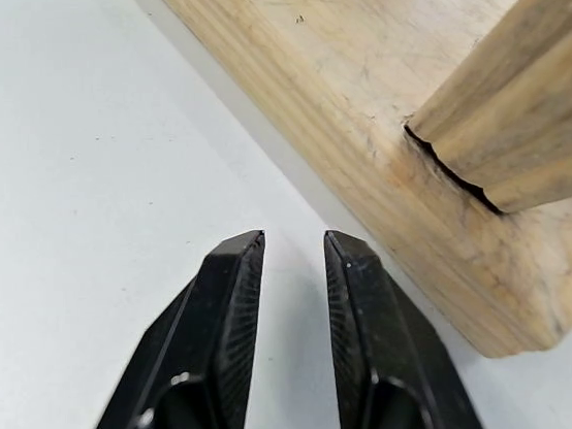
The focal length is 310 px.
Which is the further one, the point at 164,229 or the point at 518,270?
the point at 164,229

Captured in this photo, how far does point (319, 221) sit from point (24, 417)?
4.07 inches

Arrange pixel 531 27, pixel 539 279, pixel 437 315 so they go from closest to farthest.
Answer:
pixel 531 27 → pixel 539 279 → pixel 437 315

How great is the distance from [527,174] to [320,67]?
0.230ft

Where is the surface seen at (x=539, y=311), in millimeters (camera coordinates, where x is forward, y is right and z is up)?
(78, 66, -26)

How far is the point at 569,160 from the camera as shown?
6.5cm

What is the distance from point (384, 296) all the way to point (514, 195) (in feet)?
0.160

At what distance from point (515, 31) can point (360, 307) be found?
63 mm

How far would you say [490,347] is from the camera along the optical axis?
9.5 centimetres

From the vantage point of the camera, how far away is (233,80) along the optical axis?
0.144 metres

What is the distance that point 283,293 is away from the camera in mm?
105

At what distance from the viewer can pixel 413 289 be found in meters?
0.109

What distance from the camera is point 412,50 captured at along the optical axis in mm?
118

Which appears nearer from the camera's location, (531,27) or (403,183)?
(531,27)

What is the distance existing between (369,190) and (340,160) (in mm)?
15

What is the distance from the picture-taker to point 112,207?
0.113 m

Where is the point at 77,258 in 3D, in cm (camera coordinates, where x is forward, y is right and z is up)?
(10.4, -6.7, -1.4)

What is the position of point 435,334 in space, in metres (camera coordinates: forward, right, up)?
(0.057, 0.028, -0.023)

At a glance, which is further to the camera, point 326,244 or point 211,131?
point 211,131

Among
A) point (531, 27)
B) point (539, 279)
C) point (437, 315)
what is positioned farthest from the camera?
point (437, 315)

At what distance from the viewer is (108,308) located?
9.8cm

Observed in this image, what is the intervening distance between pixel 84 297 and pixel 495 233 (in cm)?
12.4

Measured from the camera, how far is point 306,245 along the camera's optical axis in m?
0.113
